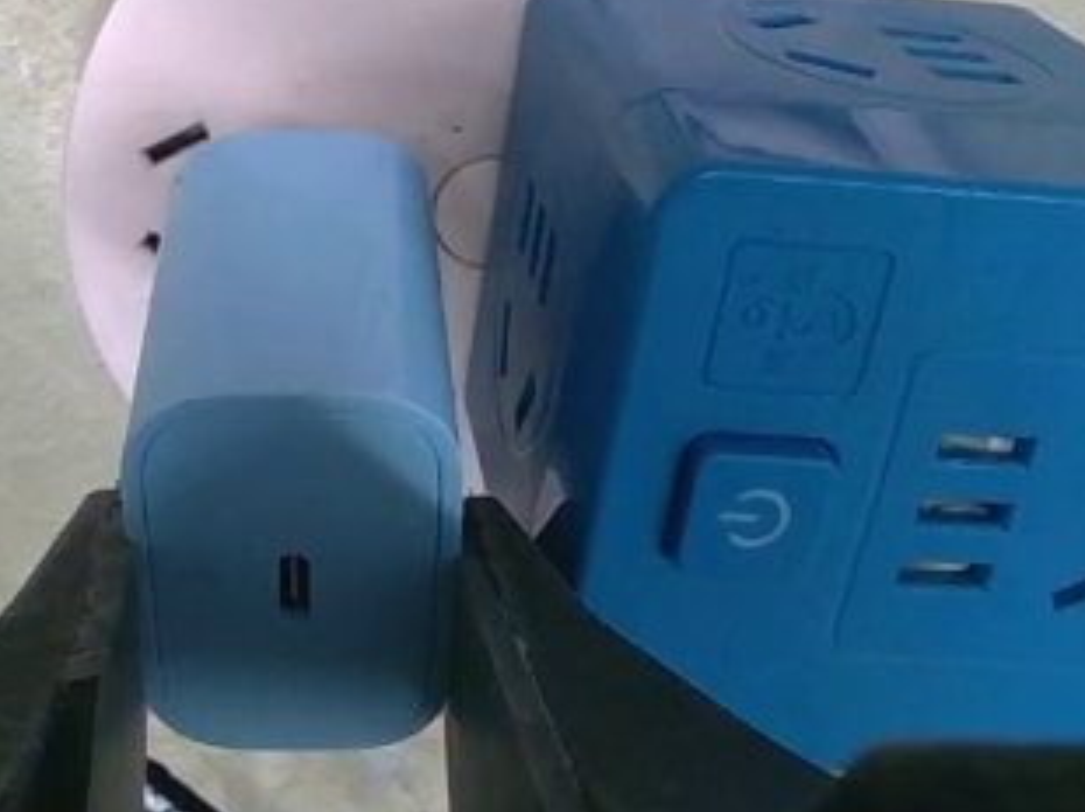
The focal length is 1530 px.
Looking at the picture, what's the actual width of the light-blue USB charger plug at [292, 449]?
1.0 inches
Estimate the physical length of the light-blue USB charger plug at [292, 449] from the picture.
2.3 inches
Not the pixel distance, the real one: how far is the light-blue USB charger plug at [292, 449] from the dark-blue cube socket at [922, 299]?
2.0 inches
